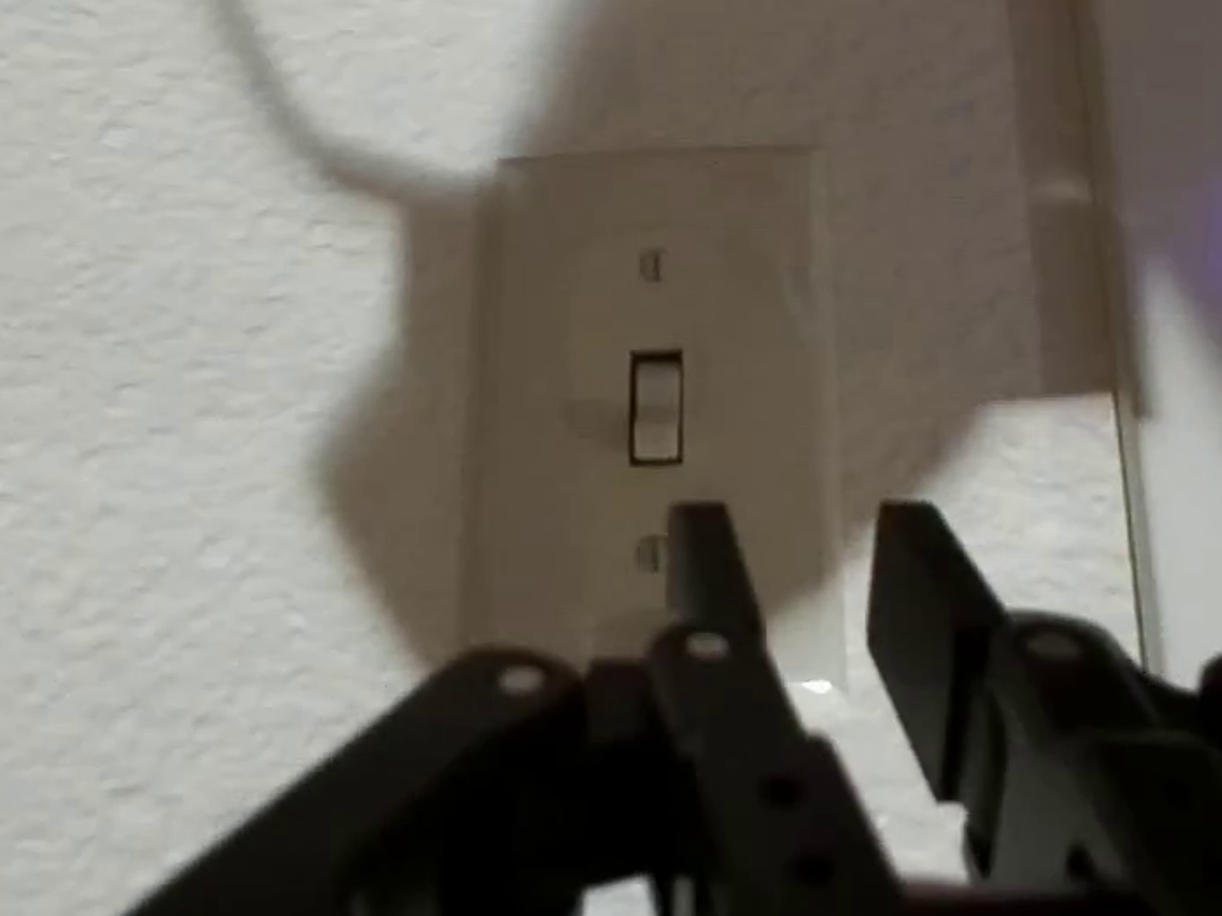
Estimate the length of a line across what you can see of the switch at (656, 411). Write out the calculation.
Actual span ≈ 2.4 cm
Endpoints: (656, 350), (656, 466)
Apparent span = 466 - 350 = 116 px
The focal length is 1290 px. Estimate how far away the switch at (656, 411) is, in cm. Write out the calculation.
Depth = focal length × actual span / apparent span = 1290 × 2.4 / 116 = 26.7 cm
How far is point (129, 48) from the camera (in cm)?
29.9
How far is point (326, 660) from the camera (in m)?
0.247
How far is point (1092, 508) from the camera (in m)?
0.238
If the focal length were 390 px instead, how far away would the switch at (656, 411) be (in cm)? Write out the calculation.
Depth = focal length × actual span / apparent span = 390 × 2.4 / 116 = 8.1 cm
